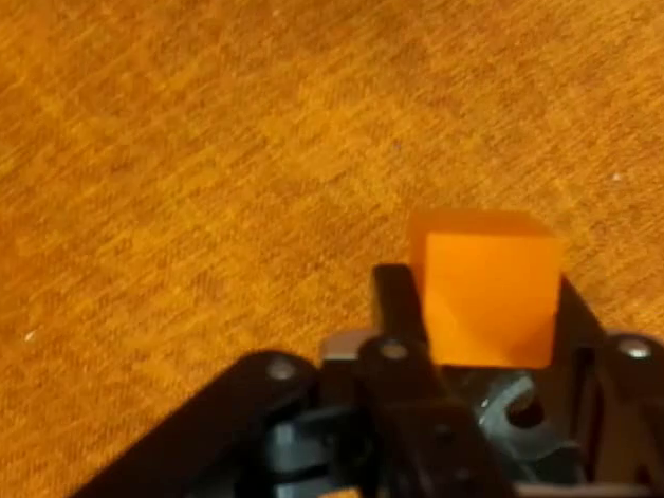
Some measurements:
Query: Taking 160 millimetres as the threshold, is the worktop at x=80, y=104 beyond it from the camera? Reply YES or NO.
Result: YES
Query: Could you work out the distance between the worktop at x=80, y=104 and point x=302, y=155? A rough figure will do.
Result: ~66 millimetres
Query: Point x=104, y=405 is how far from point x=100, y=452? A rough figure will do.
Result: ~17 millimetres
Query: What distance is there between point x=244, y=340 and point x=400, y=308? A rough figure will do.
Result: ~111 millimetres
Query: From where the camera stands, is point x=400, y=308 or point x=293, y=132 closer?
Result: point x=400, y=308
